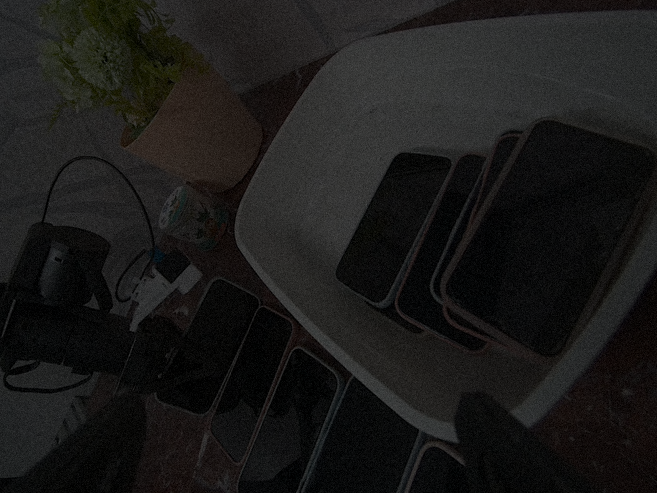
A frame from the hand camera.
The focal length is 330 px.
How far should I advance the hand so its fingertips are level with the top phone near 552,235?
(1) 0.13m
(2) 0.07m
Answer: (1)
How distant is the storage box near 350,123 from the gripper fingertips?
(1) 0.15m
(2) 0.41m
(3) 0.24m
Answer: (2)
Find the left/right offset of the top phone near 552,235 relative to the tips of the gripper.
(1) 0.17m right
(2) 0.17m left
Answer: (1)
